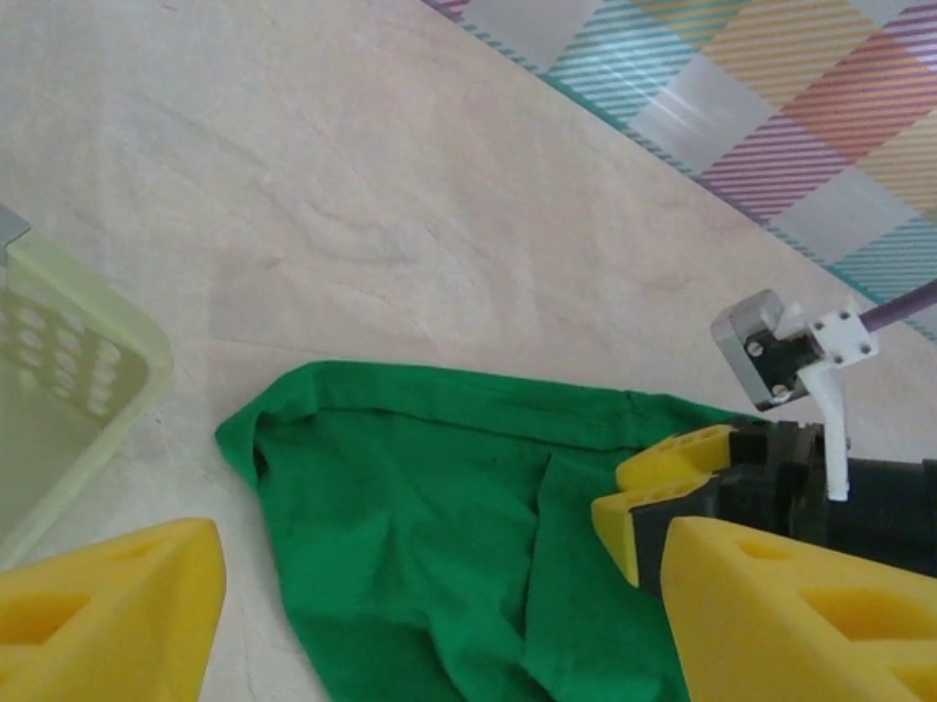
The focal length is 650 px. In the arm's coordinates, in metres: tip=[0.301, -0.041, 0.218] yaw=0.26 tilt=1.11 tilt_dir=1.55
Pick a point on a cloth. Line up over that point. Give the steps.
Cloth: at (448, 537)
Going straight down, the gripper lands at: (183, 660)
Error right in the picture: about 0.101 m
Error up in the picture: about 0.052 m
Picture right, in the arm's axes = (cos(yaw), sin(yaw)) = (cos(0.26), sin(0.26)) = (0.966, 0.257)
Picture up, in the arm's axes = (-sin(yaw), cos(yaw)) = (-0.257, 0.966)
Move = error right * picture right + error up * picture up = 0.101 * (0.966, 0.257) + 0.052 * (-0.257, 0.966) = (0.084, 0.076) m
New position = tip + move = (0.301, -0.041) + (0.084, 0.076) = (0.385, 0.035) m
Distance to move = sqrt(0.084^2 + 0.076^2) = 0.113 m
Lined up before moving (within 0.02 m)? 0.113 >= 0.02, so no
